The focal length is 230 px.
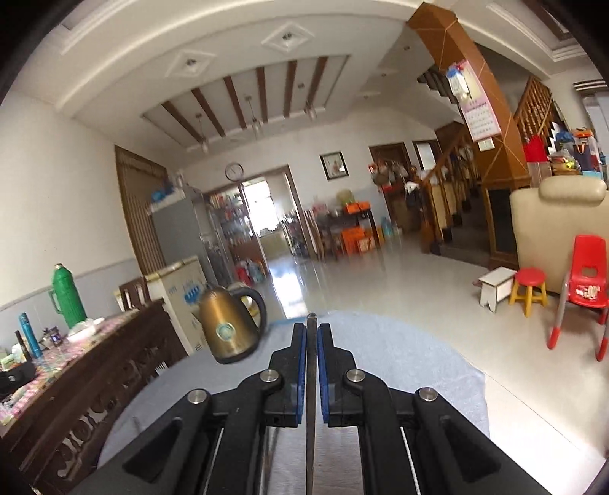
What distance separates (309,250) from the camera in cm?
476.5

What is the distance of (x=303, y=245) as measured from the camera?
491.7 cm

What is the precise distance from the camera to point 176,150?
3177 mm

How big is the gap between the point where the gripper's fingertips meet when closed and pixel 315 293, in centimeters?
273.5

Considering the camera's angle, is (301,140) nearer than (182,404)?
No

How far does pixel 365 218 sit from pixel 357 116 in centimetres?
243.4

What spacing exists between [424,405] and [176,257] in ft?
10.543

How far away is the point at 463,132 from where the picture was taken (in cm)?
254.7

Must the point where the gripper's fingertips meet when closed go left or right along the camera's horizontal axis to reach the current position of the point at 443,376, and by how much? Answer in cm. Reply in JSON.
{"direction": "right", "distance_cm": 24.9}

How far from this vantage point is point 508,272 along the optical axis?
1242 mm

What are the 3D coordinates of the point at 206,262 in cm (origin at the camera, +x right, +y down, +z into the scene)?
(-129.9, -7.2, 279.9)

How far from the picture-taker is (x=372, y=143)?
4.517 meters

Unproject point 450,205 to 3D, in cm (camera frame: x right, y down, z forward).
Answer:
(199.6, -88.0, 276.5)

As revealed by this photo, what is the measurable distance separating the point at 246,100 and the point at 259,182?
79.31 inches

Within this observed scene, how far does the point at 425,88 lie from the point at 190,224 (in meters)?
5.007

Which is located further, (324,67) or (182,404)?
(324,67)

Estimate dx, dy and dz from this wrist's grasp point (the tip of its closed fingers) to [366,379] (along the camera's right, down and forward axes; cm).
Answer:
(2.1, 0.6, -4.9)

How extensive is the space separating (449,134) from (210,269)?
5.730 metres

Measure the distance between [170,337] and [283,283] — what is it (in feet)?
9.145

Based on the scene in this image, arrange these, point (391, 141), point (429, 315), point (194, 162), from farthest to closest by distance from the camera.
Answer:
point (391, 141)
point (194, 162)
point (429, 315)

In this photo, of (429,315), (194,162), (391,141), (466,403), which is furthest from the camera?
(391,141)

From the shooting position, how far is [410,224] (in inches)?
175.82

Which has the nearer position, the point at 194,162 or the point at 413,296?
the point at 413,296

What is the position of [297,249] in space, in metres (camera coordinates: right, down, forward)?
(-0.233, -0.397, 4.918)

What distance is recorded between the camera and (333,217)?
13.532 ft

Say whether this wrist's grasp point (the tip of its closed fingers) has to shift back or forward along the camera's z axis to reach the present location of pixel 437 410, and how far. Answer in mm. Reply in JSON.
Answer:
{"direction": "back", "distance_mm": 63}

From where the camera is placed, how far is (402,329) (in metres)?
0.546
